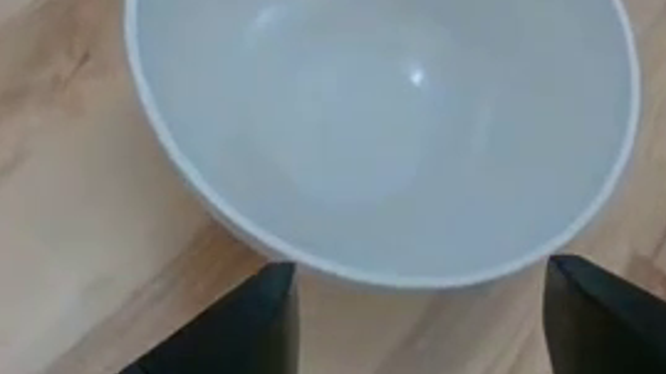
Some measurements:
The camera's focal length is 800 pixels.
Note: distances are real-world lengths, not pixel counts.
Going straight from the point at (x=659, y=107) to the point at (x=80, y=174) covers 229 millimetres.
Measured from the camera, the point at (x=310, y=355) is 263 millimetres away.
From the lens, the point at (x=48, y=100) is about 272 millimetres away.
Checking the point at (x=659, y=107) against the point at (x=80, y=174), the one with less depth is the point at (x=80, y=174).
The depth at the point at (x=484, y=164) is 274 millimetres.
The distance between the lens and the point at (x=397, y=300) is 276 millimetres.
